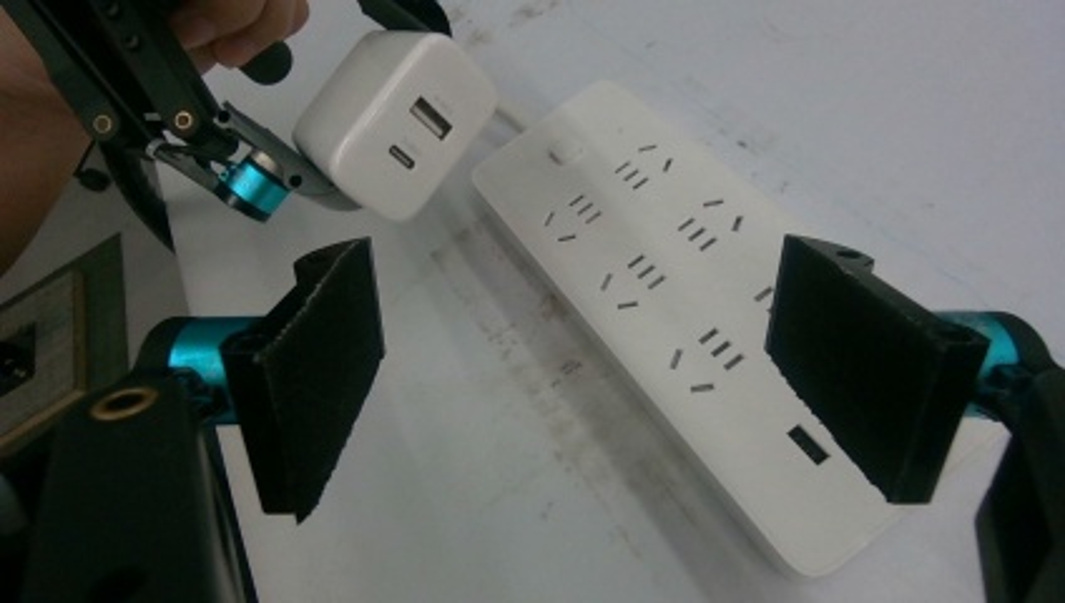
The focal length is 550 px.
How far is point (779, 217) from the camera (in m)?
0.206
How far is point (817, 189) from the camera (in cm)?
24.0
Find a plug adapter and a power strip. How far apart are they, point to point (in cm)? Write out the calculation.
Plug adapter: pixel (398, 114), depth ≈ 14.1 cm
Power strip: pixel (649, 232), depth ≈ 22.0 cm
Offset across the image ≈ 8.4 cm
Depth offset = 22.0 - 14.1 = 7.9 cm
Distance = √(offset across the image² + depth offset²) = √(8.4² + 7.9²) = 11.5 cm
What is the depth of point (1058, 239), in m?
0.202
